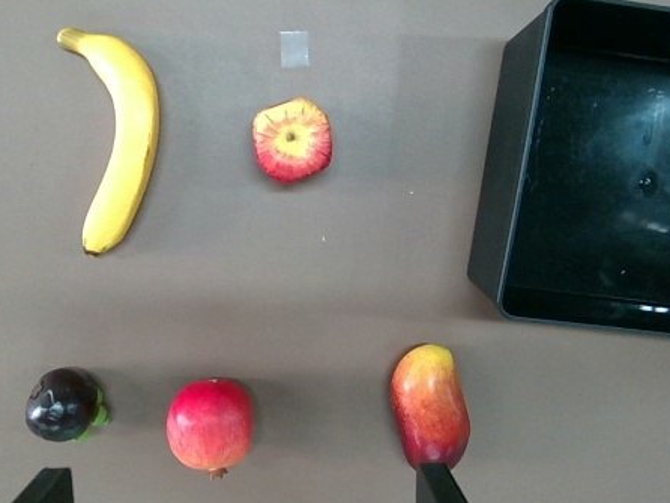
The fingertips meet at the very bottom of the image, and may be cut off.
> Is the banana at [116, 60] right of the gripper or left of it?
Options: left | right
left
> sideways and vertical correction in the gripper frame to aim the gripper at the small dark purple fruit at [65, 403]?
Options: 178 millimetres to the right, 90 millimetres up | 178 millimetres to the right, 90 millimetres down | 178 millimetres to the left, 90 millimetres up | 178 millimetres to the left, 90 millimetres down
178 millimetres to the left, 90 millimetres down
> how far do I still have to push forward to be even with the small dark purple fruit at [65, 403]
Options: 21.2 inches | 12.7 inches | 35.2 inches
12.7 inches
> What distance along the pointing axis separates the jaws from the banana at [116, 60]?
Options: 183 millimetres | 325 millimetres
325 millimetres
